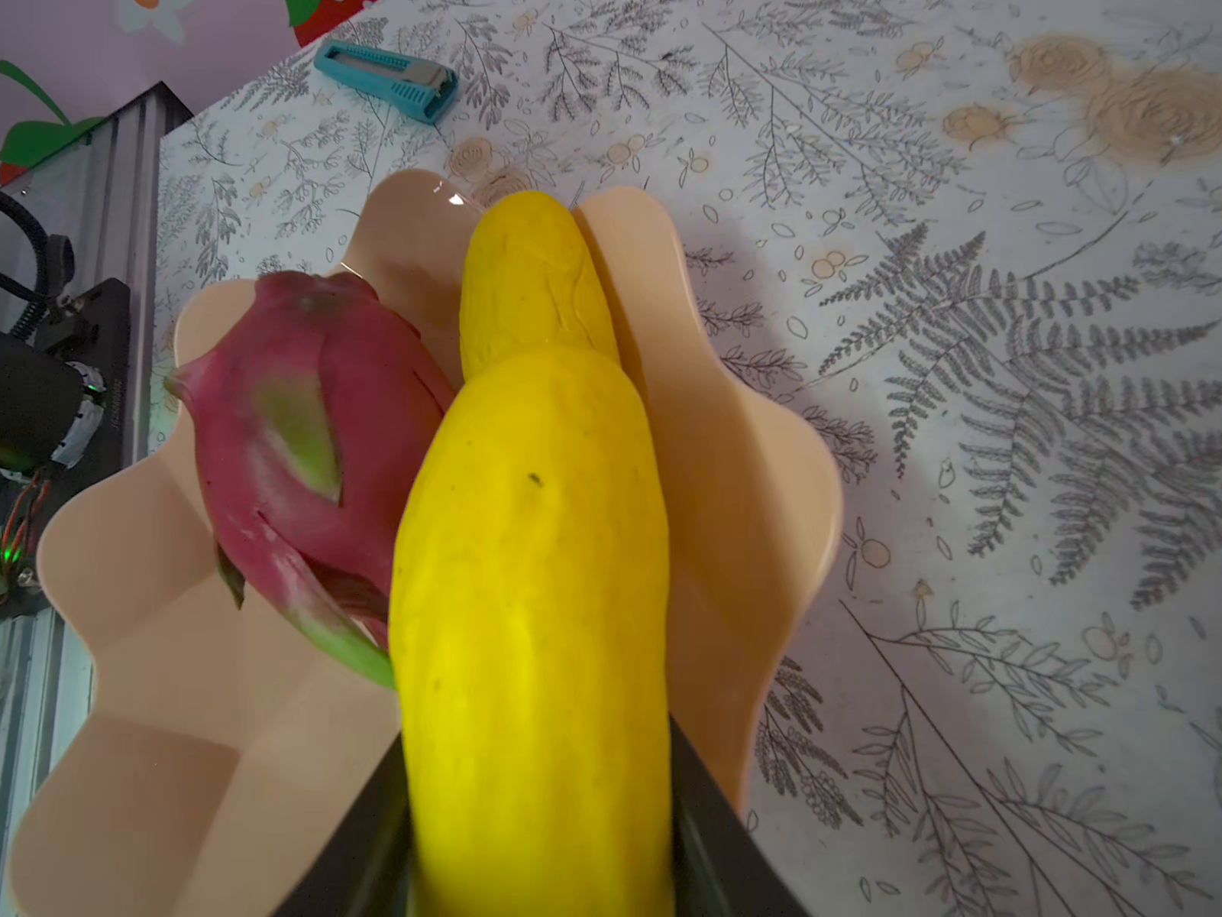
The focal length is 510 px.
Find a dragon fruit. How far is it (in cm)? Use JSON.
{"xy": [316, 399], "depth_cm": 13.6}
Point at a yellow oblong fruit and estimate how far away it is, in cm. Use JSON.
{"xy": [530, 587], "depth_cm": 7.1}
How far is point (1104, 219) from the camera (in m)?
0.18
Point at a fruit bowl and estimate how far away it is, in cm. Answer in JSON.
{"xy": [235, 737], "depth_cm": 18.4}
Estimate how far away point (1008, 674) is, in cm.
14.6
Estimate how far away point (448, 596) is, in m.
0.07
